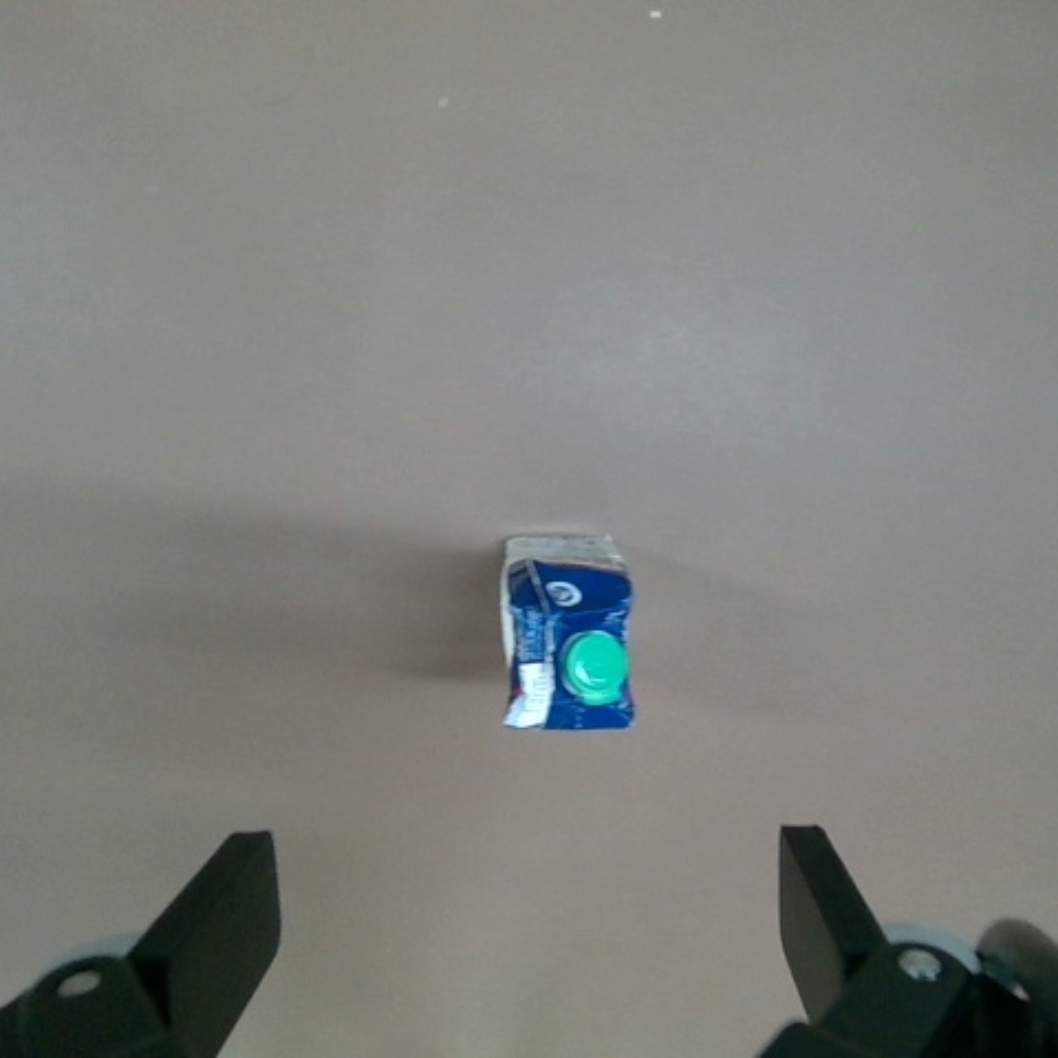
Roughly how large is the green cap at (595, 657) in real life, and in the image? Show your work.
Physical span: about 3.6 cm
Edges: (595, 631), (595, 704)
Span in the image = 704 - 631 = 73 px
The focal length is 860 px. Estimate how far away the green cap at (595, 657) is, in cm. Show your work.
Depth = focal length * physical span / span in the image = 860 * 3.6 / 73 = 42.4 cm
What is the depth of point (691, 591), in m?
0.627
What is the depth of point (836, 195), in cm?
60.1
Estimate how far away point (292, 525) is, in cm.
60.3
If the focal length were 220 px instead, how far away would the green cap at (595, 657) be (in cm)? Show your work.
Depth = focal length * physical span / span in the image = 220 * 3.6 / 73 = 10.8 cm
